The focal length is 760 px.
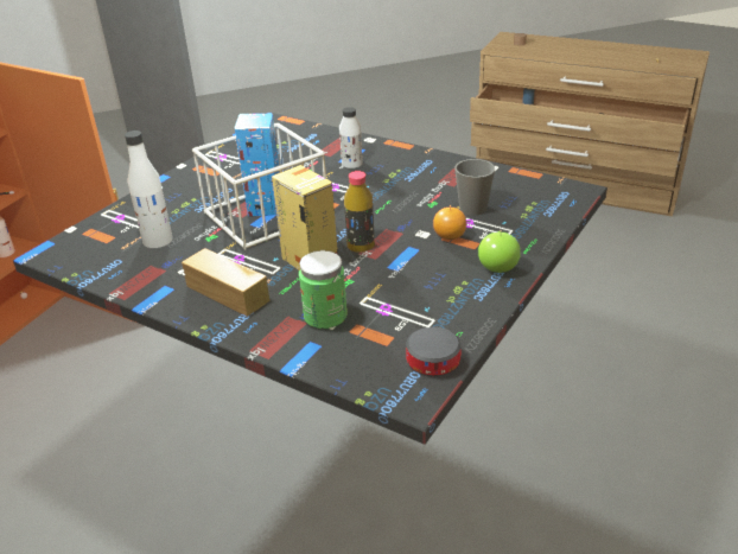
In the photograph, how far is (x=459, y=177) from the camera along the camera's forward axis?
4.987 ft

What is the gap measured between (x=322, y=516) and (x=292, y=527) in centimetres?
8.0

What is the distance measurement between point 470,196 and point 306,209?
1.255 ft

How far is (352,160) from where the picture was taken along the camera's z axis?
5.754 feet

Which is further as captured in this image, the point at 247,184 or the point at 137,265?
the point at 247,184

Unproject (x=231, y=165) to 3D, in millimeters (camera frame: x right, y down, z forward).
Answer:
(-325, -265, 1800)

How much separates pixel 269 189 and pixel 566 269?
158.0cm

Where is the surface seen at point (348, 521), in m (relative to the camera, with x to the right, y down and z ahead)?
(-0.053, 0.625, 1.940)

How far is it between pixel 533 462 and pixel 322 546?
24.38 inches

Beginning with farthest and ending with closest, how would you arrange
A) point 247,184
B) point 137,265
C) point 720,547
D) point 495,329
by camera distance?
point 720,547 → point 247,184 → point 137,265 → point 495,329

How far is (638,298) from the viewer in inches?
104.79

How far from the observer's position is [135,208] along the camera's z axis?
4.812 ft

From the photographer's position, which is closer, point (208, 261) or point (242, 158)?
point (208, 261)

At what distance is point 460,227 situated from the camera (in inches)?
57.38

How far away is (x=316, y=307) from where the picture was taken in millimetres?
1246

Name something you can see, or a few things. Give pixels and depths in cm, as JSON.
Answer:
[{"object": "can", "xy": [433, 351], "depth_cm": 116.3}, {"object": "block", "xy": [226, 281], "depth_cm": 130.5}, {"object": "bottle", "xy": [358, 214], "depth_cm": 141.8}]

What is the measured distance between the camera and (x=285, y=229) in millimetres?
1399

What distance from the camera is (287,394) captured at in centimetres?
233.4
